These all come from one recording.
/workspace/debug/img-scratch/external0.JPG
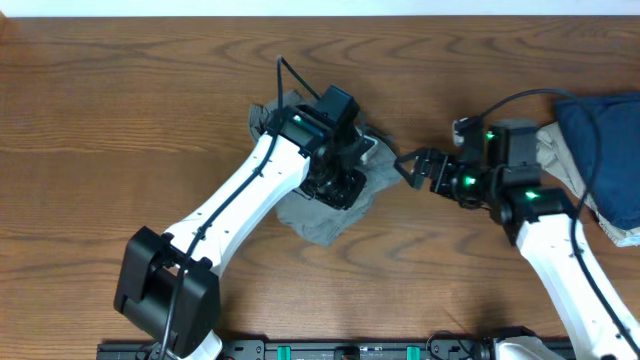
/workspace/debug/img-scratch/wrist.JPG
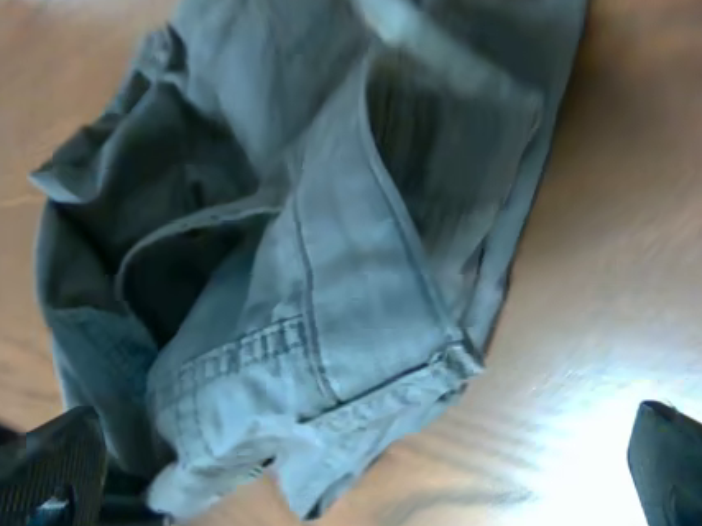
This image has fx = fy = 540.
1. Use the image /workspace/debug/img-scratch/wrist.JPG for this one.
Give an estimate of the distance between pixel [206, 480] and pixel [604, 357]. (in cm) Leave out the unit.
15.4
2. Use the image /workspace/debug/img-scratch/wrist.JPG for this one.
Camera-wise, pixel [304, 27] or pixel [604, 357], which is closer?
pixel [604, 357]
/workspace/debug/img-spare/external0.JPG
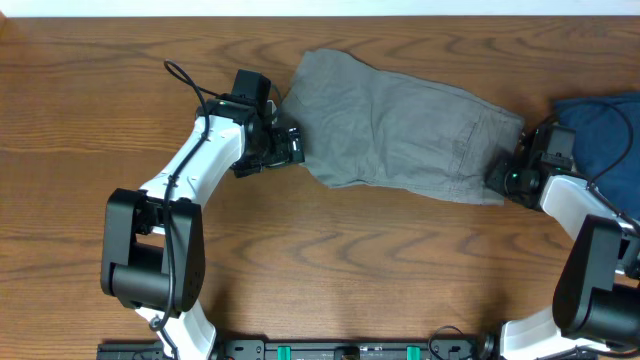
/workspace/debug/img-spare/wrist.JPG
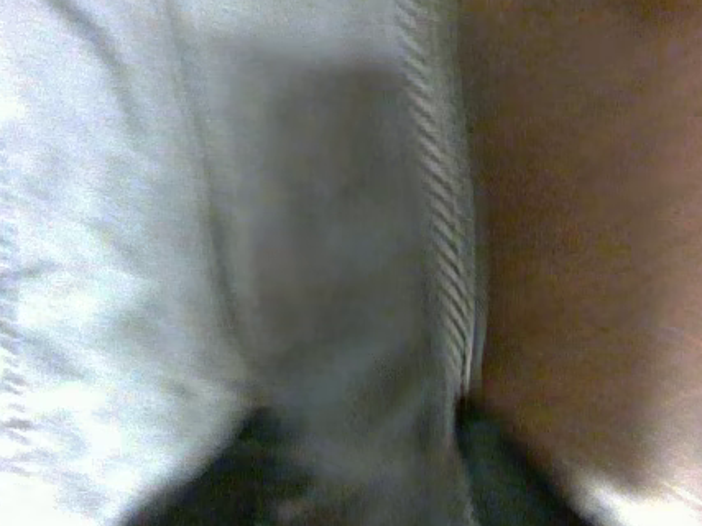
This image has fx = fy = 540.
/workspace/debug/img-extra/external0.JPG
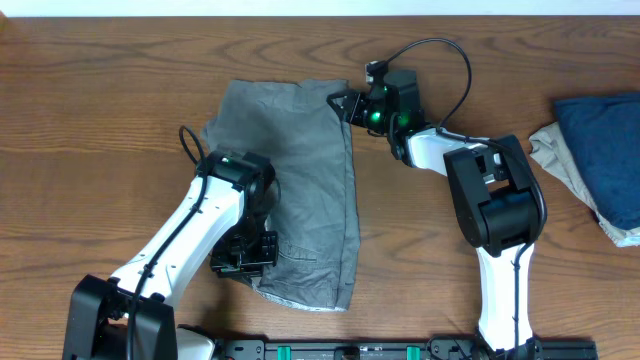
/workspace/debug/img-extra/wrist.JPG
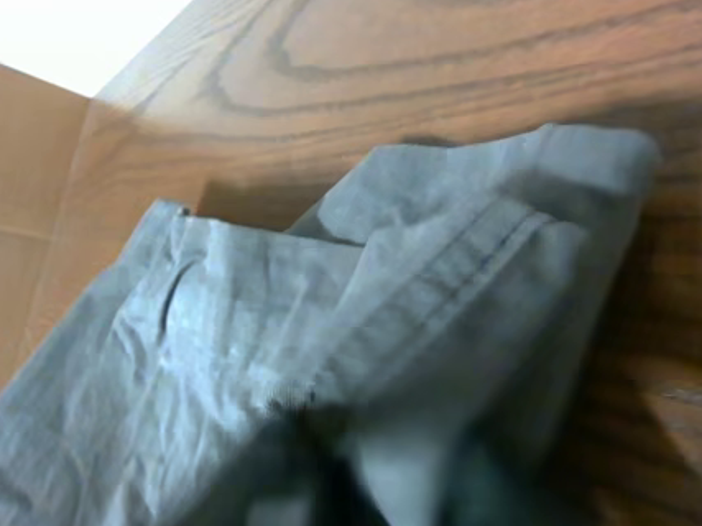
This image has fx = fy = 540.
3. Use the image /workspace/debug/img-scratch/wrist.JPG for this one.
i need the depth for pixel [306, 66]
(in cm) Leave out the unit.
30.4
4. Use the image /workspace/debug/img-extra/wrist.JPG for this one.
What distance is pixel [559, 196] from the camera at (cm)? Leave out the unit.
12.2
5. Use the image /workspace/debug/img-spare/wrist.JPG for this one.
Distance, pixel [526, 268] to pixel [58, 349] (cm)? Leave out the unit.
11.4
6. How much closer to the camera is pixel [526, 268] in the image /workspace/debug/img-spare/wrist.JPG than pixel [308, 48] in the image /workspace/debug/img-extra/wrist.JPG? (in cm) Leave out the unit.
16.7
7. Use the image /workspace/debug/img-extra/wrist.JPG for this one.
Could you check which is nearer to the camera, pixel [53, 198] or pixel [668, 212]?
pixel [668, 212]
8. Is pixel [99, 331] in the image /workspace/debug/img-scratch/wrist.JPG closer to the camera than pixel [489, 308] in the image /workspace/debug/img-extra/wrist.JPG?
no
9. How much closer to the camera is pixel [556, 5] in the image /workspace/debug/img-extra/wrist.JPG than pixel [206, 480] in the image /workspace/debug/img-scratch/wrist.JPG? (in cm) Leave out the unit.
2.5
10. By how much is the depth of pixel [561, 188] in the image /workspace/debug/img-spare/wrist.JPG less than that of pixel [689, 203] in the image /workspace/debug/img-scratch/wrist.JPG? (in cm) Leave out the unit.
9.7
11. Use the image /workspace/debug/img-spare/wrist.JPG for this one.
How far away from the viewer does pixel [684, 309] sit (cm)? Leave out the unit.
8.5
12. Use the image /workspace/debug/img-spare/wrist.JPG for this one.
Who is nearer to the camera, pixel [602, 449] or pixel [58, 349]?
pixel [602, 449]
